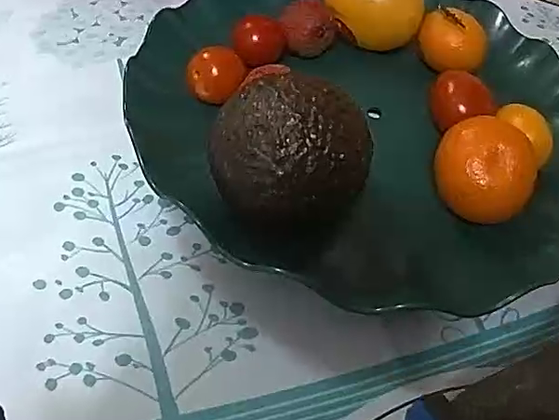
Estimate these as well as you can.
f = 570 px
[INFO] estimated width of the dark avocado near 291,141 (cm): 6.2
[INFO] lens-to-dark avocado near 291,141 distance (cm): 19.1
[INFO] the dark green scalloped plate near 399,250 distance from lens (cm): 22.2
